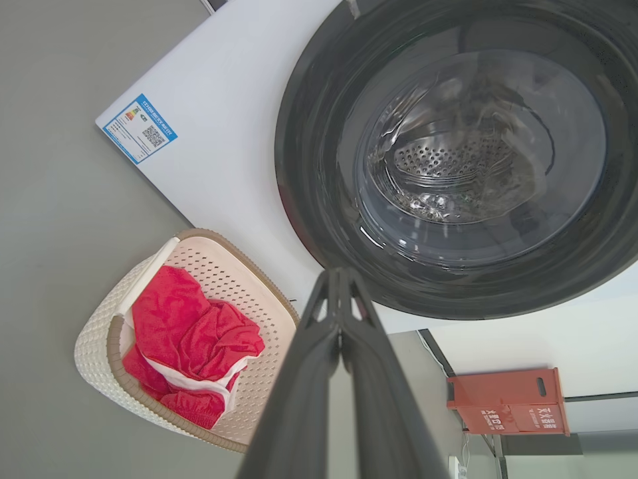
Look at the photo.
The basket @ (98, 359) sits 378 mm from the camera.
Measured from the camera, the farther of the red box @ (506, 400) and the point at (125, 76) is the red box @ (506, 400).
The distance separating the point at (496, 24) and the basket @ (98, 359) is roughly 541 mm.
The point at (561, 162) sits 377 mm from the camera.
